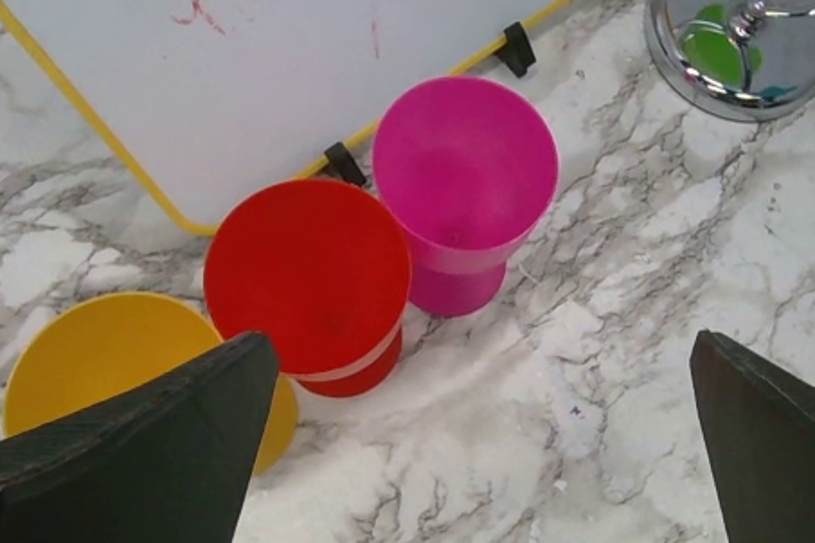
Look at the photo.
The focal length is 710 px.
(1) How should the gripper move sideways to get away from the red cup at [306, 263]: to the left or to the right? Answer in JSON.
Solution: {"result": "right"}
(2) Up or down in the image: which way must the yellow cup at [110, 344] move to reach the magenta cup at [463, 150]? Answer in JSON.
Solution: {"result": "up"}
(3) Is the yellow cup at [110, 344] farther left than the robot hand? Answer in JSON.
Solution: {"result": true}
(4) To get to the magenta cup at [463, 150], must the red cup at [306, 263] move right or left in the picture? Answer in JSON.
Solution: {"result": "right"}
